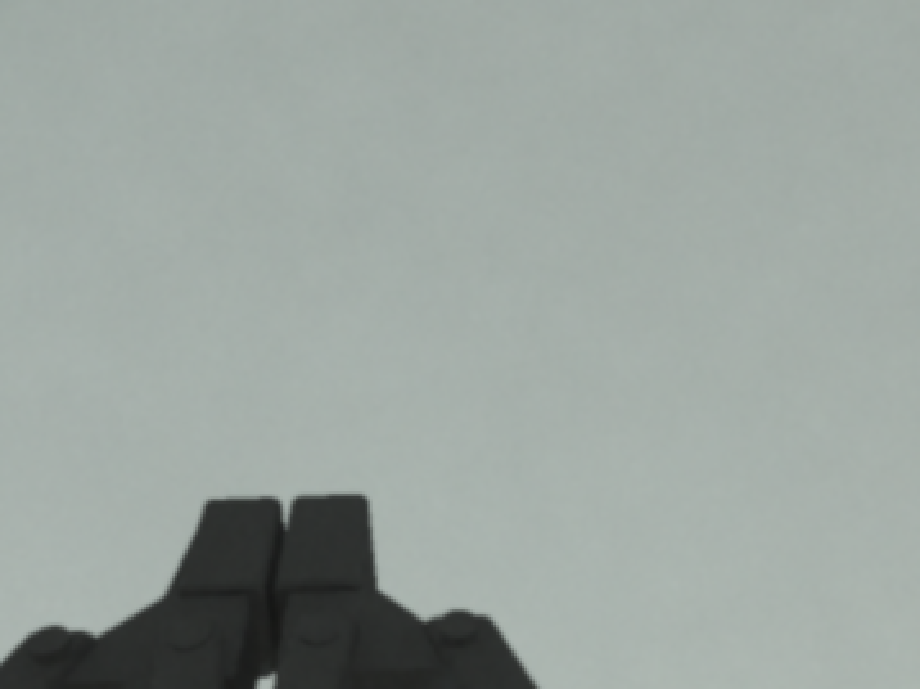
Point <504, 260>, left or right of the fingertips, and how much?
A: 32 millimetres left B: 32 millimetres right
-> B
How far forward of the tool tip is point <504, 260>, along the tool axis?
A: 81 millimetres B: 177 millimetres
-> A
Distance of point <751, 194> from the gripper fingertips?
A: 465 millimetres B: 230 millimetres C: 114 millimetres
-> C
